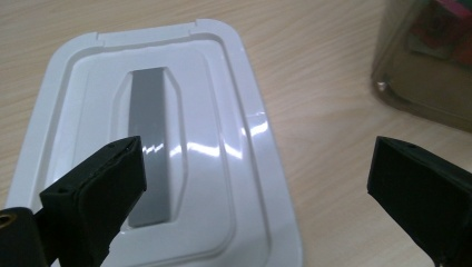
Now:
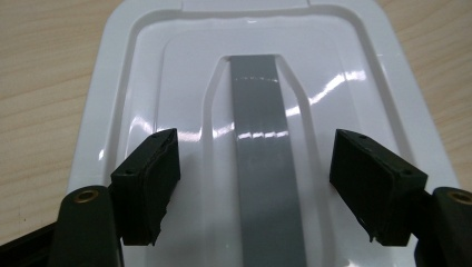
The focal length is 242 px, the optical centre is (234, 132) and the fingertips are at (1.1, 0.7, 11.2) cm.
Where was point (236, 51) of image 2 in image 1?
[138, 67]
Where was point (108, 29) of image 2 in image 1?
[51, 63]
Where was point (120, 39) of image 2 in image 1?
[60, 69]
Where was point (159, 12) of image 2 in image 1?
[88, 49]
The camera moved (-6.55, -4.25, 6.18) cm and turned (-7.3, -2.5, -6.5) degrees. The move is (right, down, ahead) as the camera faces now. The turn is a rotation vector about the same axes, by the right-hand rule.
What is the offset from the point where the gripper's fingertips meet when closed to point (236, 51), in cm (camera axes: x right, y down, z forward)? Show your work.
Match in image 1: (138, 67)
Lens distortion: small
With the camera's turn undone = (138, 67) rotated by (7.3, 2.5, 6.5) degrees = (156, 24)
Disparity in x = 156 - 236 = -80 px
Pixels from centre = 156 - 234 = -78 px
Depth = (focal length * move right - pixels from centre * move ahead) / disparity = (242 * (-6.55) - (-78) * 6.18) / (-80) = (-1585.1 - (-482.04)) / (-80) = -1103.06 / (-80) = 13.8 cm
Right of the camera = (x - centre x) * depth / focal length = (236 - 234) * 13.8 / 242 = 0.1 cm
Down from the camera = (y - centre y) * depth / focal length = (51 - 132) * 13.8 / 242 = -4.6 cm
Offset = (right, down, depth) - fingertips = (0.1, -4.6, 13.8) - (1.1, 0.7, 11.2) = (-1.0, -5.3, 2.6) cm
Between the fingers? no
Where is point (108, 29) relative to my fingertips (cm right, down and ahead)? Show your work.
Match in image 1: (51, 63)
Lens distortion: small
With the camera's turn undone = (51, 63) rotated by (7.3, 2.5, 6.5) degrees = (69, 11)
Disparity in x = 69 - 108 = -39 px
Pixels from centre = 69 - 234 = -165 px
Depth = (focal length * move right - pixels from centre * move ahead) / disparity = (242 * (-6.55) - (-165) * 6.18) / (-39) = (-1585.1 - (-1019.7)) / (-39) = -565.4 / (-39) = 14.5 cm
Right of the camera = (x - centre x) * depth / focal length = (108 - 234) * 14.5 / 242 = -7.5 cm
Down from the camera = (y - centre y) * depth / focal length = (29 - 132) * 14.5 / 242 = -6.2 cm
Offset = (right, down, depth) - fingertips = (-7.5, -6.2, 14.5) - (1.1, 0.7, 11.2) = (-8.6, -6.9, 3.3) cm
Between the fingers? no
